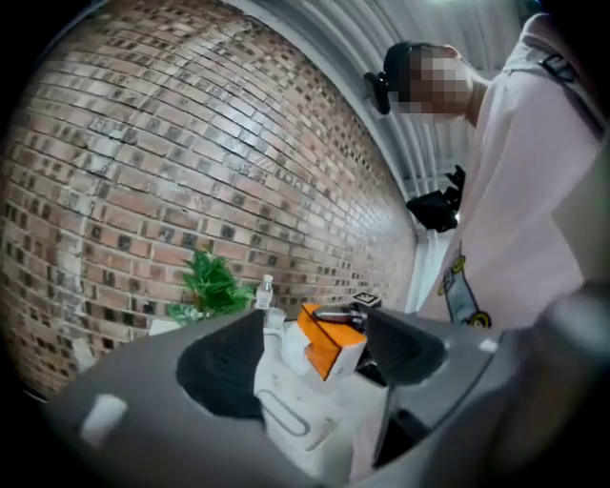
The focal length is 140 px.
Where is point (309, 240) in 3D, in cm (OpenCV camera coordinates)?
(1.3, -1.1, 74.0)

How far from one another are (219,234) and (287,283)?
14.91 inches

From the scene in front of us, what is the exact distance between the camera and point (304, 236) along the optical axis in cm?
71.9

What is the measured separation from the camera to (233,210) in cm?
50.3

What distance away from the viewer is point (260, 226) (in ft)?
1.90

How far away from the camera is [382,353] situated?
0.06 metres

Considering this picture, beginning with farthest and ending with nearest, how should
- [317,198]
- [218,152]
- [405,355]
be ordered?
[317,198], [218,152], [405,355]

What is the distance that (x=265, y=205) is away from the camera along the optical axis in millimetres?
580

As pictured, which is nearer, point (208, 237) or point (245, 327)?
point (245, 327)

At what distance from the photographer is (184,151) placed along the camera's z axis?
1.186 feet

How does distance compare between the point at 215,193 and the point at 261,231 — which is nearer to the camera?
the point at 215,193

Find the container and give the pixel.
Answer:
(294, 411)

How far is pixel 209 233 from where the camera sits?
45.8 cm

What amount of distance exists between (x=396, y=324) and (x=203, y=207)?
581 millimetres

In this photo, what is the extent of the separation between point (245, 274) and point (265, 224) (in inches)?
8.88

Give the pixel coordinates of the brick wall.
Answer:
(142, 172)

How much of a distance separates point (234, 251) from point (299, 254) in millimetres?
309

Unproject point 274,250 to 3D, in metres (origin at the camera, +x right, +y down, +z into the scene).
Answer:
(-0.142, 0.033, 0.629)

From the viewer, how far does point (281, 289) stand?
66.4 centimetres
